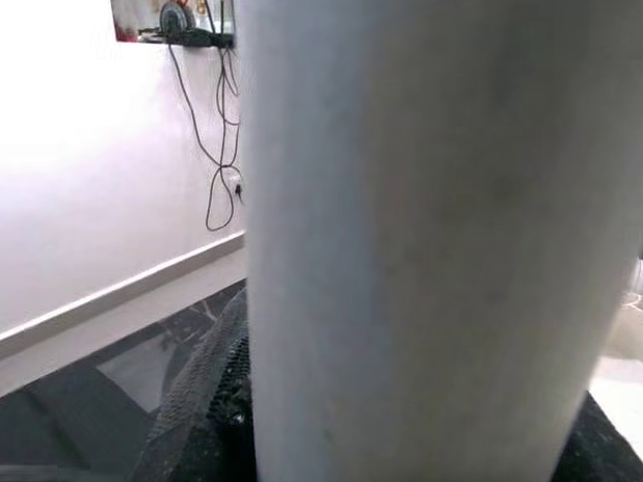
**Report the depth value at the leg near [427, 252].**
~4.6 cm.

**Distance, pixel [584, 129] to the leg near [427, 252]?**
~2.0 cm.

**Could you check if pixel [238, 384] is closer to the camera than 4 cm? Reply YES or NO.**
NO.

